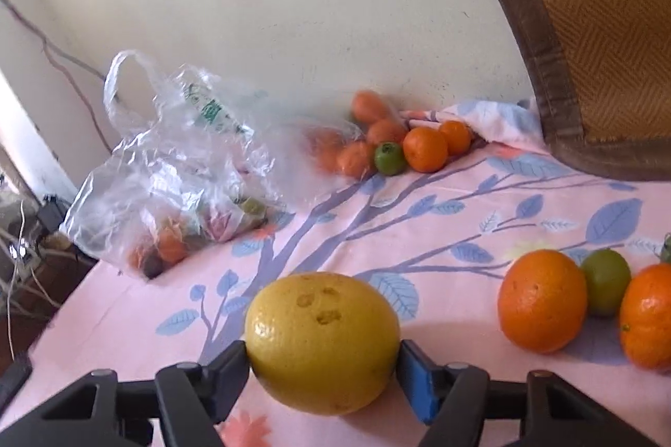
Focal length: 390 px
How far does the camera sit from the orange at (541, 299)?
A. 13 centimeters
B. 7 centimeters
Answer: A.
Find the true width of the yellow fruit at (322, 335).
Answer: 5 centimeters
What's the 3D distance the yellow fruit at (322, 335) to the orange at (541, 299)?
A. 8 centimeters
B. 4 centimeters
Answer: A.
